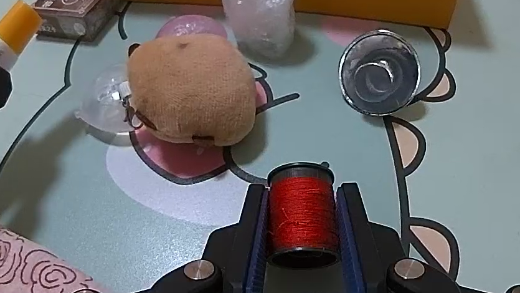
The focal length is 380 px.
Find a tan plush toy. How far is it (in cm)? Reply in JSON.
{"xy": [193, 91], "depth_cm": 13.5}
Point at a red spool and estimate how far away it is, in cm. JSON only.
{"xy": [300, 201], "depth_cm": 10.6}
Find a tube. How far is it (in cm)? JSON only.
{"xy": [16, 29], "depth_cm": 12.4}
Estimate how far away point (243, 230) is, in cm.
8.9
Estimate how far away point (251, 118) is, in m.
0.15
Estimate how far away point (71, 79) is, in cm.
18.2
